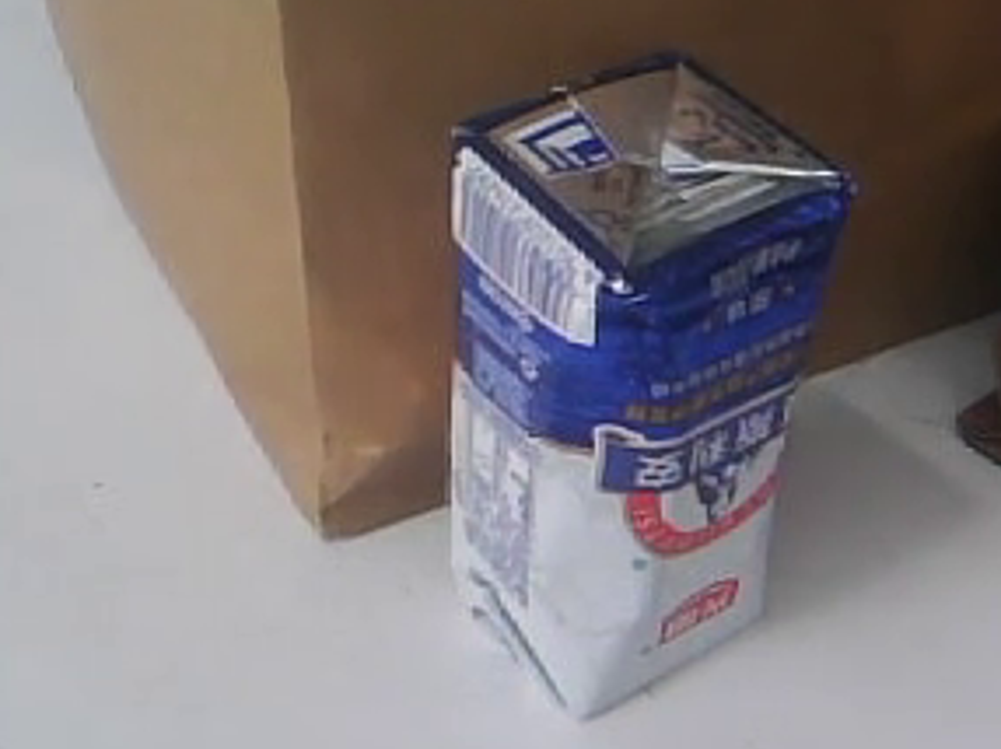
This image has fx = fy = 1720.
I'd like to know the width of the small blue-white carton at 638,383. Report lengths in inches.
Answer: 2.1
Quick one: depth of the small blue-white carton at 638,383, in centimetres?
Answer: 24.6
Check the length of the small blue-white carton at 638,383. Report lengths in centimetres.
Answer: 10.8
